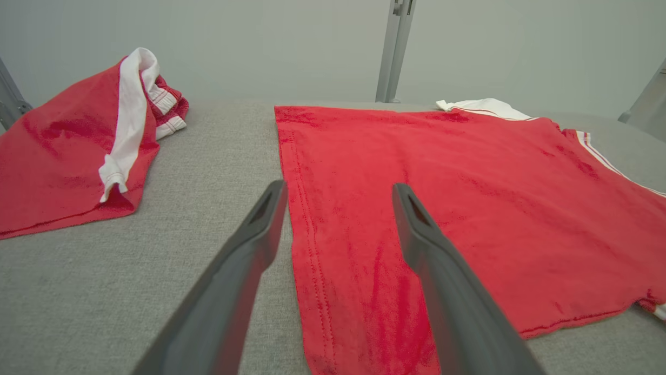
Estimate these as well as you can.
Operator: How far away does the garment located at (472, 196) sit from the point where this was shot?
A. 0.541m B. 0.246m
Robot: B
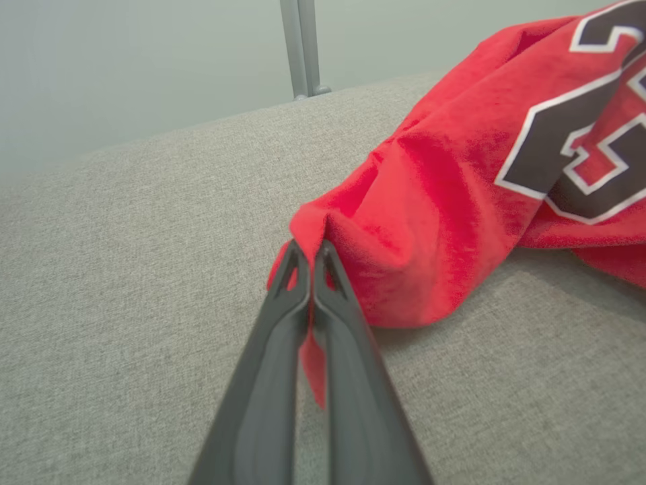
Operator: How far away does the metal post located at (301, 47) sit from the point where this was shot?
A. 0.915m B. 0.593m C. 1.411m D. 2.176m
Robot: B
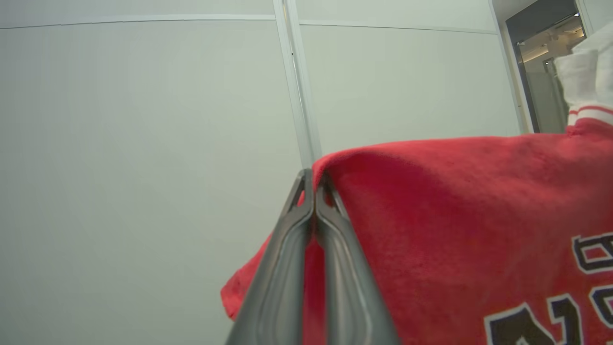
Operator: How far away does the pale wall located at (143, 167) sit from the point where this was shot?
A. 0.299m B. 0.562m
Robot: B
